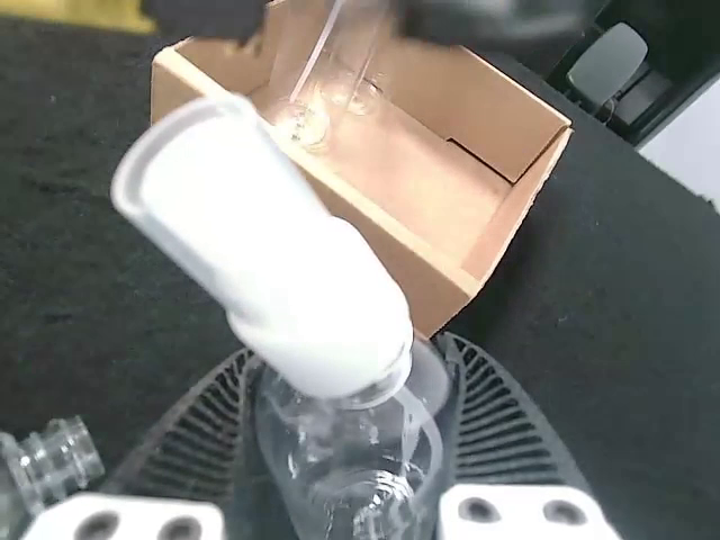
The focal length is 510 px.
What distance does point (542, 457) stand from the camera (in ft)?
0.283

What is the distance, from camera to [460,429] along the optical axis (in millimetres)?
94

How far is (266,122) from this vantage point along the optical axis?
0.847 feet

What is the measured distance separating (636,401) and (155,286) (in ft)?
0.747

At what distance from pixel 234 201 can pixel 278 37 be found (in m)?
0.209

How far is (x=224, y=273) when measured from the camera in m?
0.079

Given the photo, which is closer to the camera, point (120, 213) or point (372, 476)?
point (372, 476)

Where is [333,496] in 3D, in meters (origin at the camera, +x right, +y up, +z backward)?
(-0.004, -0.047, -0.103)

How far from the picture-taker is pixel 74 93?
0.233 meters

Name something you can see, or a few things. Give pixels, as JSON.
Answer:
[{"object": "clear bottle", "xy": [350, 478]}]

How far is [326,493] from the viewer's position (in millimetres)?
104

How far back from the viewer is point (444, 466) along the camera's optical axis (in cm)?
8.9

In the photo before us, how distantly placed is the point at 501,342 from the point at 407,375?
15.1cm

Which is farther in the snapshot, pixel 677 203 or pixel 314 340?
pixel 677 203

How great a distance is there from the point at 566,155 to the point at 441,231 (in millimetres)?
137

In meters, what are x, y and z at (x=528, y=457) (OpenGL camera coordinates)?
(0.029, -0.033, -0.087)

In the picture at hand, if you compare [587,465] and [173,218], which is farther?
[587,465]

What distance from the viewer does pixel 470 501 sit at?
77 millimetres
